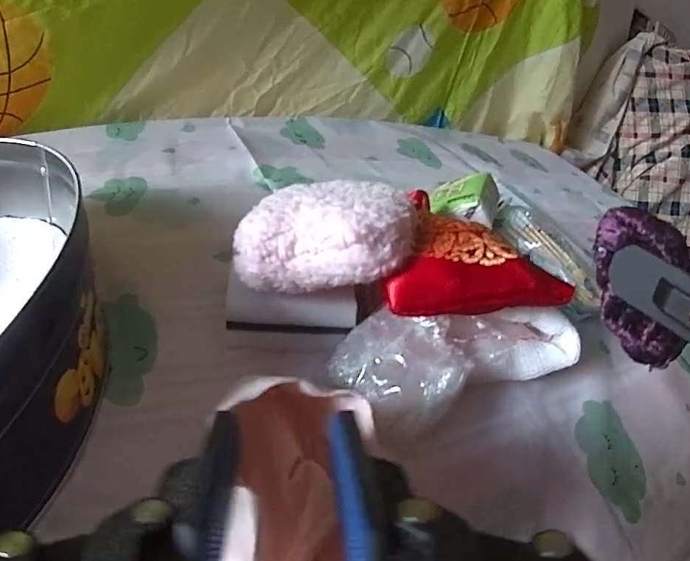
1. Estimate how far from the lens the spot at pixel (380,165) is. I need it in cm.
41.8 centimetres.
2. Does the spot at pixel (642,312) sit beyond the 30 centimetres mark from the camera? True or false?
False
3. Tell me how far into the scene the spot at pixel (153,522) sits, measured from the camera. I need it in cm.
It's roughly 6.8 centimetres from the lens.
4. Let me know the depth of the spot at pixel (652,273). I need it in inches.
4.9 inches from the camera.
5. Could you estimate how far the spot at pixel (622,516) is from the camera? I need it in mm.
I'd estimate 158 millimetres.
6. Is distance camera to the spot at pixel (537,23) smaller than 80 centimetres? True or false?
True
